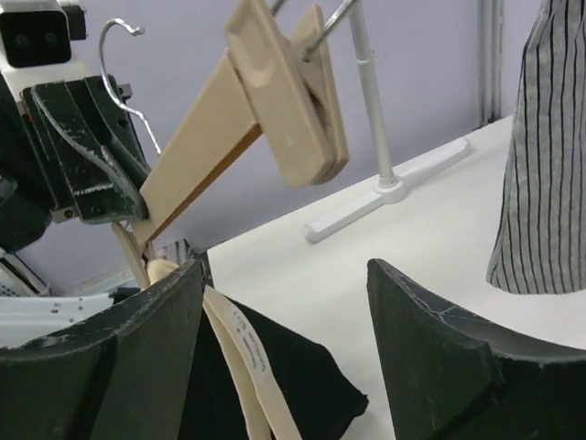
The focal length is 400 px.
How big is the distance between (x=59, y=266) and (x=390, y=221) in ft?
2.156

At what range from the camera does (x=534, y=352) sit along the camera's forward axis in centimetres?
6.2

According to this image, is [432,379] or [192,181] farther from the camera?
[192,181]

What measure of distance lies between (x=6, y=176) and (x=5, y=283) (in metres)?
0.512

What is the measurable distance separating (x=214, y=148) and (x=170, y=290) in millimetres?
69

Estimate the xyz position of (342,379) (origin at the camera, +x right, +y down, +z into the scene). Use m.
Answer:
(0.054, 0.174, 0.429)

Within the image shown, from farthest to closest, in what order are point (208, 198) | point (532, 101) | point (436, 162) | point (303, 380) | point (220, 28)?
point (208, 198)
point (436, 162)
point (220, 28)
point (303, 380)
point (532, 101)

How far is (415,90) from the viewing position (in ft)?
2.668

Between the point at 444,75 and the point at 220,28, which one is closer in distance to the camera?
the point at 220,28

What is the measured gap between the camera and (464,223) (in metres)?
0.635

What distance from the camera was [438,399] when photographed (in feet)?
0.263

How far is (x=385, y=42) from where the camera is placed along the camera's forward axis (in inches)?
29.25

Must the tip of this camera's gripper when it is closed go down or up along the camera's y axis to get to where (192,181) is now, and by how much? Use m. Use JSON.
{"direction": "up", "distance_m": 0.035}

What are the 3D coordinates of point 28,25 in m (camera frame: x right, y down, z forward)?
(-0.175, -0.129, 0.258)

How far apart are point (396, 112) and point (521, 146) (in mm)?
612

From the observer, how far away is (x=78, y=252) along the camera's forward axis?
0.788 m

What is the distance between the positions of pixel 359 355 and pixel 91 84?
1.402 ft

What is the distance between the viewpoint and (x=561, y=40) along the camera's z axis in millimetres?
214

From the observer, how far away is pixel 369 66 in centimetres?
59.6

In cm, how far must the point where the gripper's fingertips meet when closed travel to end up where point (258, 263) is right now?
57.0

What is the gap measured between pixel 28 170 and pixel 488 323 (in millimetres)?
382

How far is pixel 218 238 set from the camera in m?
0.867

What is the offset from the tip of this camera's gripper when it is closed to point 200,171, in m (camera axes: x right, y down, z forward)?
(-0.037, -0.038, 0.025)

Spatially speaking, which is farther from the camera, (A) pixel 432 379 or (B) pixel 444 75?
(B) pixel 444 75

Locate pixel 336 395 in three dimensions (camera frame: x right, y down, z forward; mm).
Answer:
(46, 187, 420)

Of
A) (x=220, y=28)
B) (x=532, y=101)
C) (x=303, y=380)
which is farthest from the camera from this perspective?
(x=220, y=28)

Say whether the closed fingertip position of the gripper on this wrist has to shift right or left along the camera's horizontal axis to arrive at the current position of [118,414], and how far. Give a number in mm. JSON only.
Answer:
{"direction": "left", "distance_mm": 30}
